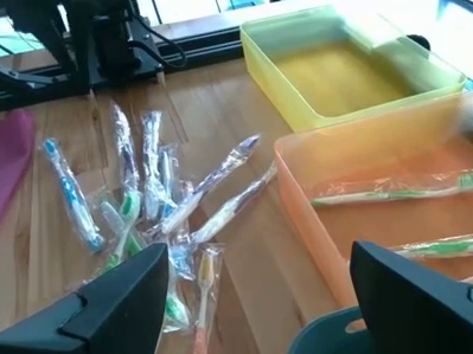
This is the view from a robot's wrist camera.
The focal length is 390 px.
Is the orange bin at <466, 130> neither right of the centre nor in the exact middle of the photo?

no

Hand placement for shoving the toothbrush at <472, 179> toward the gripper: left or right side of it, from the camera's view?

right

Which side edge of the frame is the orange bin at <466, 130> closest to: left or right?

right

